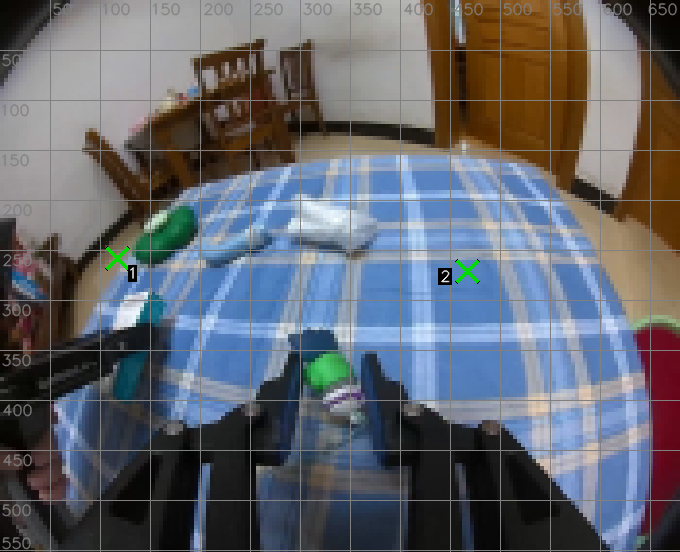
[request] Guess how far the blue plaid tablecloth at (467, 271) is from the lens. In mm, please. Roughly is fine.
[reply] 167mm
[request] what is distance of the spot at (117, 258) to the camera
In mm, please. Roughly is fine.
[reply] 1594mm
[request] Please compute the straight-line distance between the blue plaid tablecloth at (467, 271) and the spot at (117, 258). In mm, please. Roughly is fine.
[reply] 2355mm
